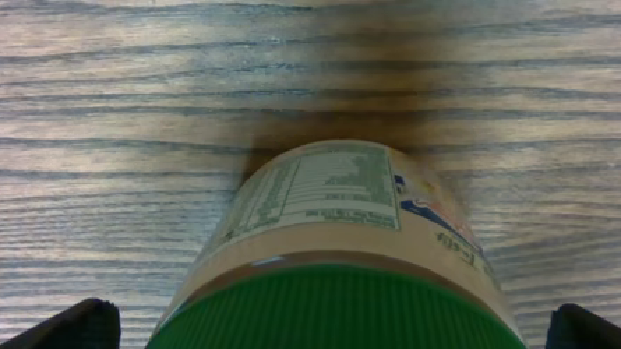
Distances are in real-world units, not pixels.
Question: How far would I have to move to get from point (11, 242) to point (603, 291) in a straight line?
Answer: 17.5 centimetres.

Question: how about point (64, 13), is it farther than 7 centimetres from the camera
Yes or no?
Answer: Yes.

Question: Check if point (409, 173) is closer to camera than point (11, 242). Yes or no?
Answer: Yes.

